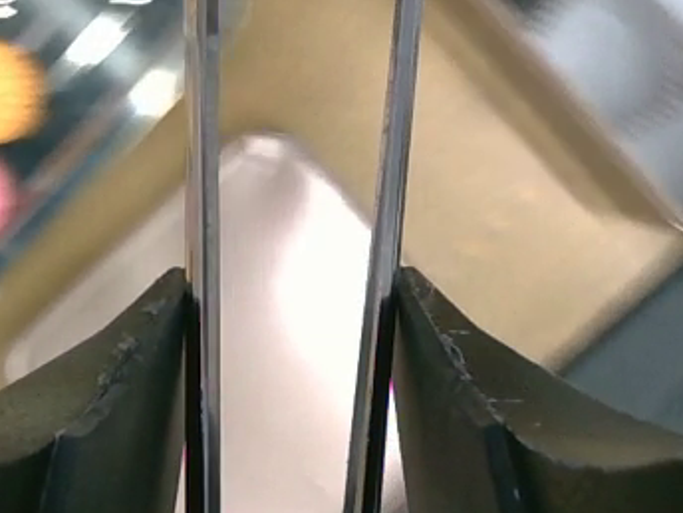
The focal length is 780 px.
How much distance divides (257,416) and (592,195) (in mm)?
198

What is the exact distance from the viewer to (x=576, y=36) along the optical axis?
0.368 metres

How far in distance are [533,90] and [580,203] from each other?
0.064 meters

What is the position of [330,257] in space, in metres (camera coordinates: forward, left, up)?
(0.379, 0.006, 0.000)

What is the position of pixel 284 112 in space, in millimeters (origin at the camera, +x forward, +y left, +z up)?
(368, 27, 69)

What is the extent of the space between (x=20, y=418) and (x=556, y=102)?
0.315 metres

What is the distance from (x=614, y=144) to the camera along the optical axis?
330 mm

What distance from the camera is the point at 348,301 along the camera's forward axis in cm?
38.4

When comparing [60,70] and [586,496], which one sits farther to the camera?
[60,70]

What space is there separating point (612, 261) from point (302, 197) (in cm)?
15.7

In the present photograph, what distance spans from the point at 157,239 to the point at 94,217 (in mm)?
32

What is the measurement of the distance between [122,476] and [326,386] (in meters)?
0.301

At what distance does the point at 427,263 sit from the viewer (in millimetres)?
385

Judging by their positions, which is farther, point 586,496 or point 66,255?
point 66,255

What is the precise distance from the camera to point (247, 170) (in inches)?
14.54

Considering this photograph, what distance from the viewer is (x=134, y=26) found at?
0.355 meters

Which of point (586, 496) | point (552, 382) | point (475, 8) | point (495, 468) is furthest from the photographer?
point (475, 8)

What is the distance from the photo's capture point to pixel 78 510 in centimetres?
7.5

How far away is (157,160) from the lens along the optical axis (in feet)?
1.202

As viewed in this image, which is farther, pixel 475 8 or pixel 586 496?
pixel 475 8

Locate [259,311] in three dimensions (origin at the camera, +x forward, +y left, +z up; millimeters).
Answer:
(381, 41, -26)

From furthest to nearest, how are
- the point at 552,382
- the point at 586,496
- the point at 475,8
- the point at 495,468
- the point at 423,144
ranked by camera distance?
the point at 423,144 → the point at 475,8 → the point at 552,382 → the point at 495,468 → the point at 586,496

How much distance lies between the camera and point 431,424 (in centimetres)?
10.8
